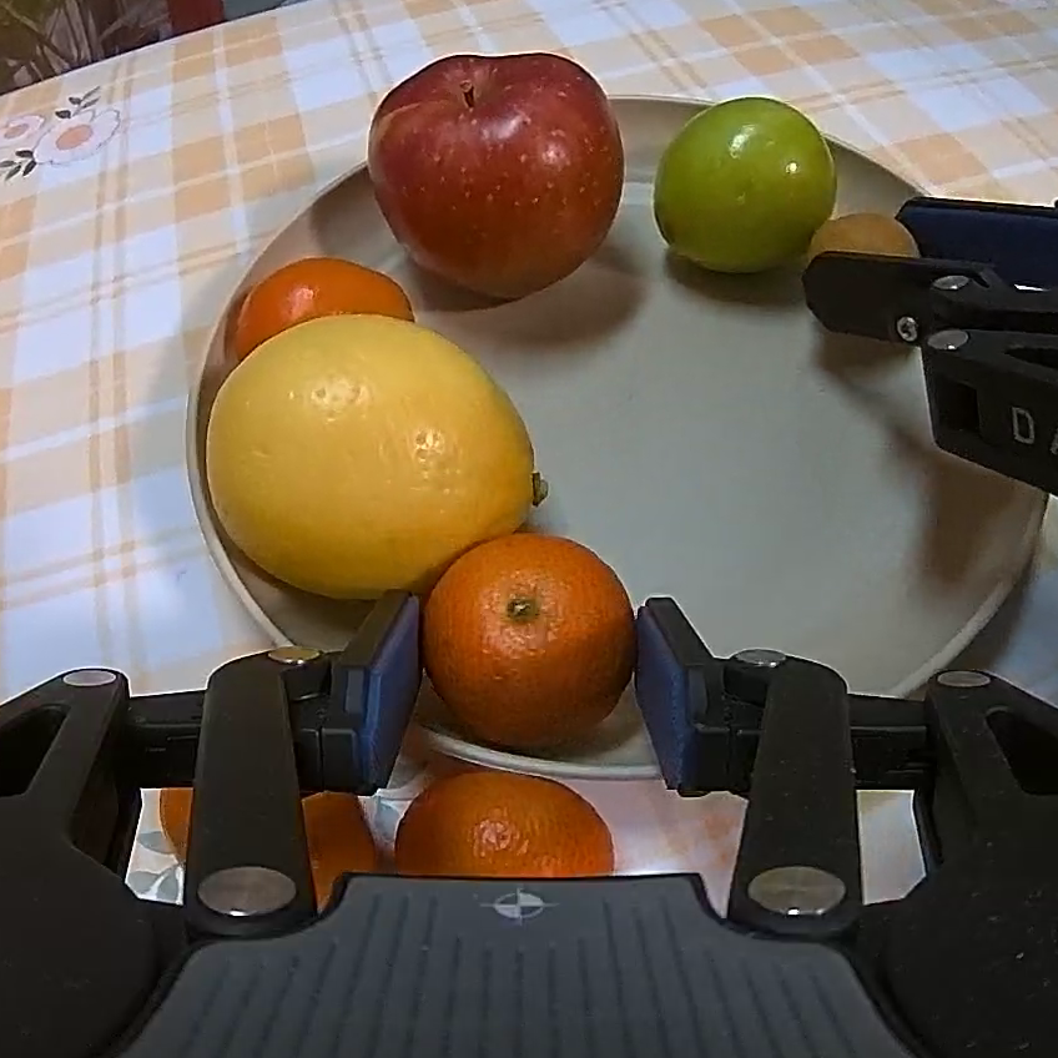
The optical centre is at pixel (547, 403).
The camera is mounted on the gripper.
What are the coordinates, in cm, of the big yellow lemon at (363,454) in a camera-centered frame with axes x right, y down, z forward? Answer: [-2.7, 1.0, 15.9]
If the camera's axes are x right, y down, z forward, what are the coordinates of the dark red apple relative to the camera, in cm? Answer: [-0.5, -5.2, 20.3]
